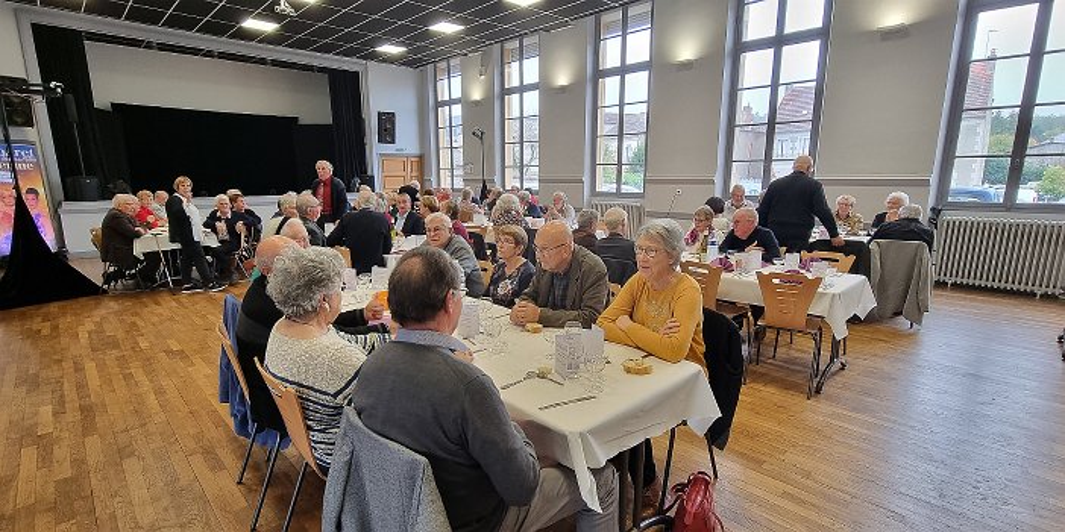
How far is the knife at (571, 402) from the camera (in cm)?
174.2
